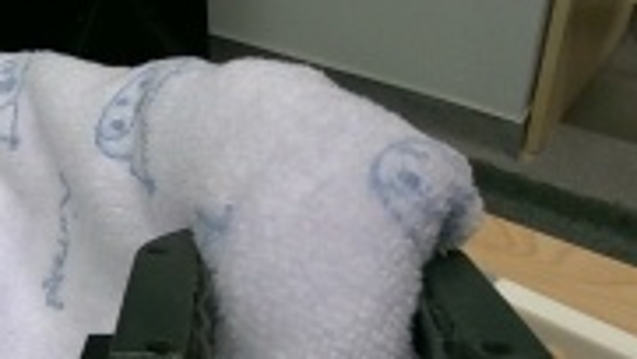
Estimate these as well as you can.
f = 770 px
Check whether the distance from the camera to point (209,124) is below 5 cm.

No.

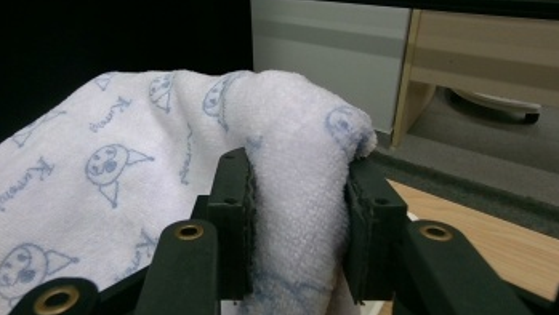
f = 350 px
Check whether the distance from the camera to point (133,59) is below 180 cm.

Yes.

